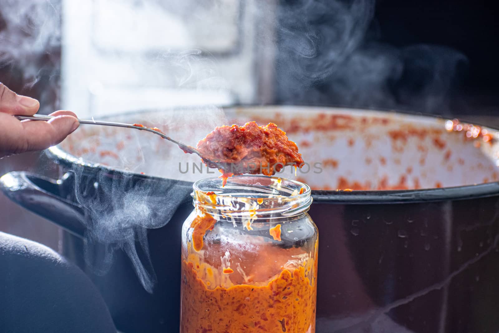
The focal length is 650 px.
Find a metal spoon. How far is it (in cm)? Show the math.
Pixel: (131, 126)
Edges: (14, 115), (222, 165)
Size in the image = √((222 − 14)² + (165 − 115)²) = 214 px
Physical size ≈ 14.3 cm
Distance from the camera = focal length × physical size ÷ size in the image = 650 × 14.3 ÷ 214 = 43.4 cm
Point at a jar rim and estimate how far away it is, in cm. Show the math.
Pixel: (252, 197)
Edges: (192, 194), (312, 198)
Size in the image = √((312 − 192)² + (198 − 194)²) = 120 px
Physical size ≈ 7.4 cm
Distance from the camera = focal length × physical size ÷ size in the image = 650 × 7.4 ÷ 120 = 40.1 cm
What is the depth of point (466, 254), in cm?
43.2
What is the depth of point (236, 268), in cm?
39.1
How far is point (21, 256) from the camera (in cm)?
44.7
